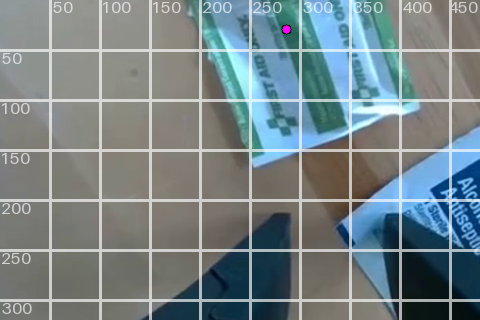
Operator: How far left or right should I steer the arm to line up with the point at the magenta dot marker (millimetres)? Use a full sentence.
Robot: The horizontal offset in the image from the tool tip to the point at the magenta dot marker is 13 mm left.
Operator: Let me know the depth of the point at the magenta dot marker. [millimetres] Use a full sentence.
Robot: Relative to the camera, the point at the magenta dot marker sits at a depth of 93 mm.
